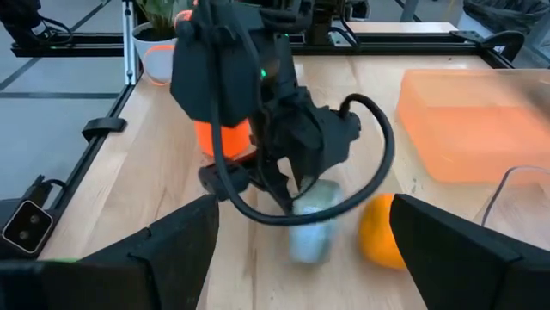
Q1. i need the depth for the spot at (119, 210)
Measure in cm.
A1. 33.2

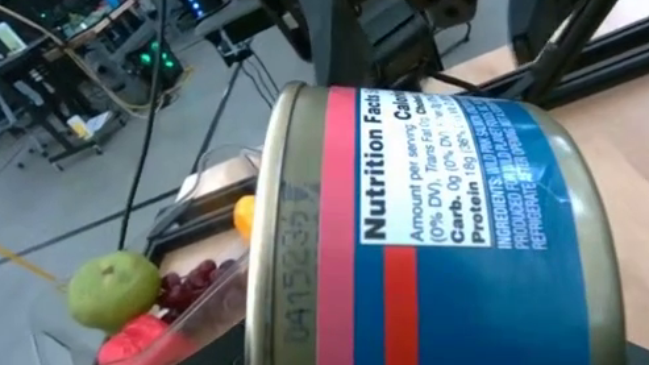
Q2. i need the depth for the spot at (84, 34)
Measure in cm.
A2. 397.3

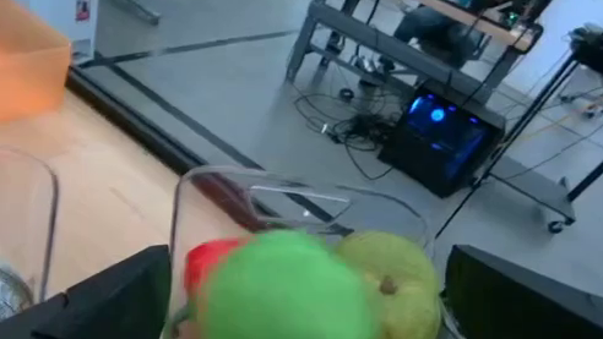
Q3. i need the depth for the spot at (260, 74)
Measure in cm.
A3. 275.6

